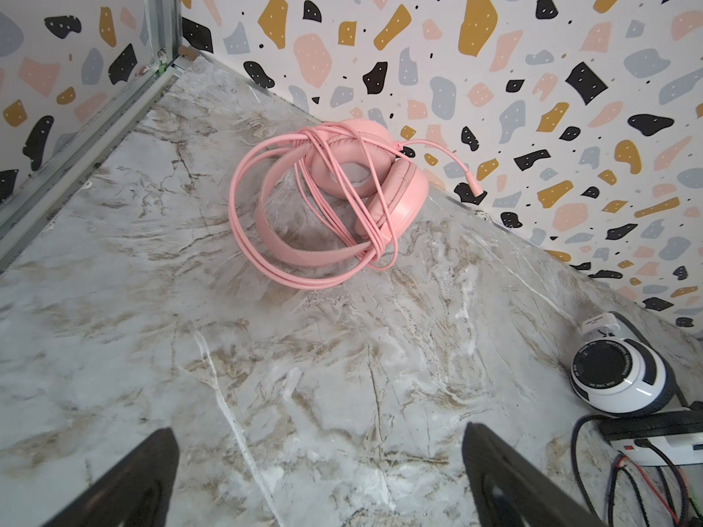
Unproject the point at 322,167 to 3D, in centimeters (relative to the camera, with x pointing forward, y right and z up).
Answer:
(35.4, -3.7, 10.5)

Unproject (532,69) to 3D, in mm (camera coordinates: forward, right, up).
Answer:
(409, 224, 227)

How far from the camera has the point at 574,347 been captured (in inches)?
19.90

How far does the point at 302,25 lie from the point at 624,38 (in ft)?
1.222

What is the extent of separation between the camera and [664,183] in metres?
0.500

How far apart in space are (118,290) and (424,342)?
0.328 meters

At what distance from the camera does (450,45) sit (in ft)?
1.306

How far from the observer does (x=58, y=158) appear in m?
0.307

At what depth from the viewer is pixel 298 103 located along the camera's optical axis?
479mm

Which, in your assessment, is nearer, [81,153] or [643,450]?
[81,153]

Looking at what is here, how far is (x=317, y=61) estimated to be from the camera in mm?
429

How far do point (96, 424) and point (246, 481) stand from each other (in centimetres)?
12.1

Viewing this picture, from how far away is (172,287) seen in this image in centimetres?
26.3

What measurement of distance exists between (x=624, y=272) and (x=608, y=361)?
1.065 feet

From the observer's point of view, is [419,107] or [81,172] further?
[419,107]

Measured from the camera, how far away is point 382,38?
1.314ft

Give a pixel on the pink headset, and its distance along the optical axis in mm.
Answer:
(330,201), 402 mm

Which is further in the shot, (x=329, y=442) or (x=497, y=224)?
(x=497, y=224)
